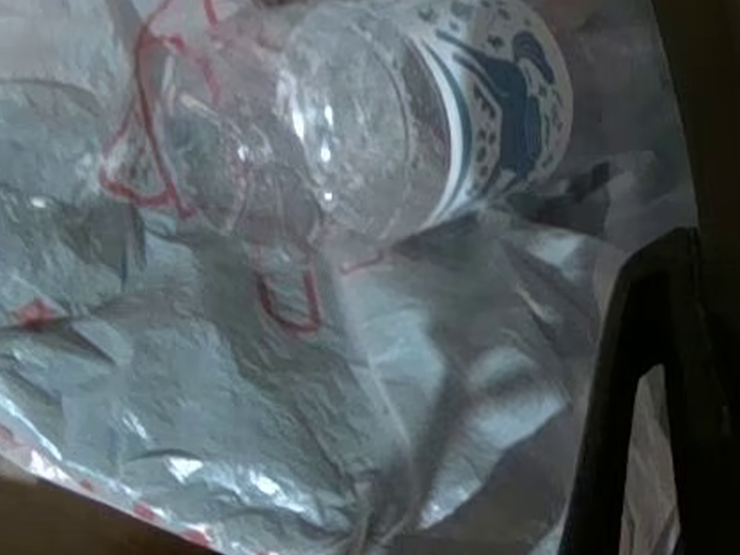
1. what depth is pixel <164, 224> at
About 0.267 m
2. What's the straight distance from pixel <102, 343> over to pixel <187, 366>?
About 0.017 m
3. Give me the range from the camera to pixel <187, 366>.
About 0.259 m
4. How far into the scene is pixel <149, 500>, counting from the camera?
About 0.254 m
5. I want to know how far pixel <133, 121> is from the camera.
About 0.262 m
